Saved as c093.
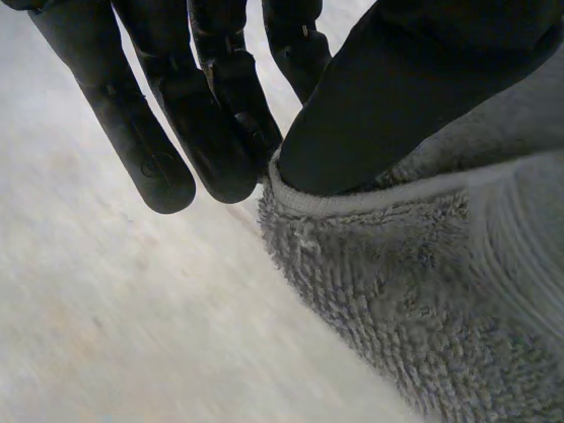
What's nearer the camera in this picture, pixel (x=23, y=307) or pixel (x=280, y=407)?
It's pixel (x=280, y=407).
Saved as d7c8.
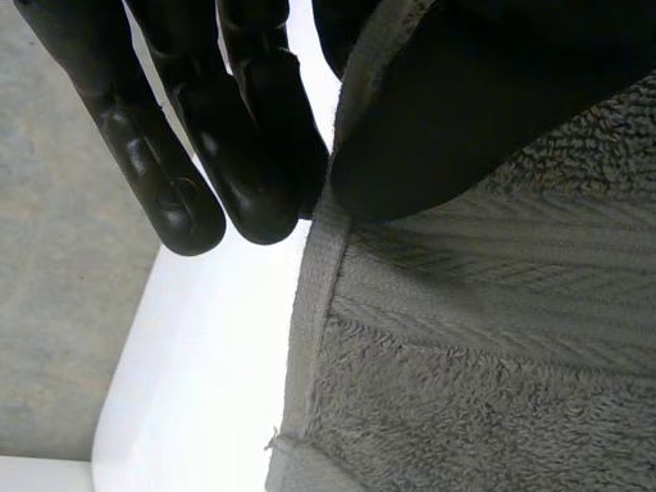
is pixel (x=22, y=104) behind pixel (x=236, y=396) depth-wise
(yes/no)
Yes
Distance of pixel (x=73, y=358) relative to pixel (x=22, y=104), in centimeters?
Best guess: 26.6 cm.
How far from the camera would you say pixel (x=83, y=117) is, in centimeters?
Depth: 50.5 cm.
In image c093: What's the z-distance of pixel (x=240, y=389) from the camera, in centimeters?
Maybe 53.2 cm.
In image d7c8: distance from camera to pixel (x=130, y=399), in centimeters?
Close to 48.8 cm.
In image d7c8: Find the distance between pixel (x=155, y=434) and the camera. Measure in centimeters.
Looks like 40.1 cm.
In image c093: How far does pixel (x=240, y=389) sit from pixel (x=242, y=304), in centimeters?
Roughly 11.7 cm in a straight line.
